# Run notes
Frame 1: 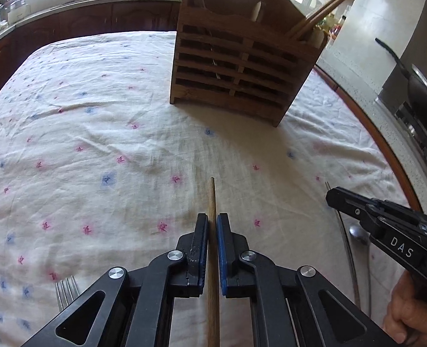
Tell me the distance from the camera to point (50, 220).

0.106 meters

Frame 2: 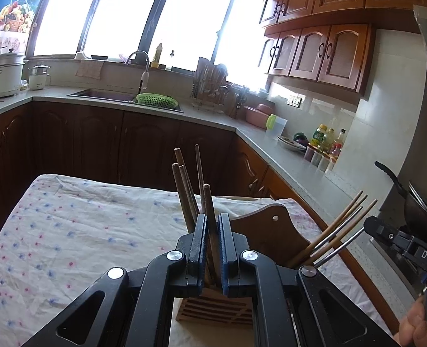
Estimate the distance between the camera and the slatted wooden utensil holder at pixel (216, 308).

0.179 meters

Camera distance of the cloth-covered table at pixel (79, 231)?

0.275 meters

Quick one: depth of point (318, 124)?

1.203 meters

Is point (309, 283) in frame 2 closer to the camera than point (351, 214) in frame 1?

yes

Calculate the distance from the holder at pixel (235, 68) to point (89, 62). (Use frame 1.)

0.252 meters

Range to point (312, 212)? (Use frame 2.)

0.569 meters

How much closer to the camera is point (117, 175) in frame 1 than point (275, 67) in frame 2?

1.136 meters

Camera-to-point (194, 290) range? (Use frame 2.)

0.067 meters

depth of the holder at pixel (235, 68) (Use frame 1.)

0.178 meters

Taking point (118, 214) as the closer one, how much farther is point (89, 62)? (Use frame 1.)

0.106 meters

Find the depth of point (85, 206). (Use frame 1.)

0.122 meters

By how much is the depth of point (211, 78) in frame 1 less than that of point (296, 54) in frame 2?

0.868 meters

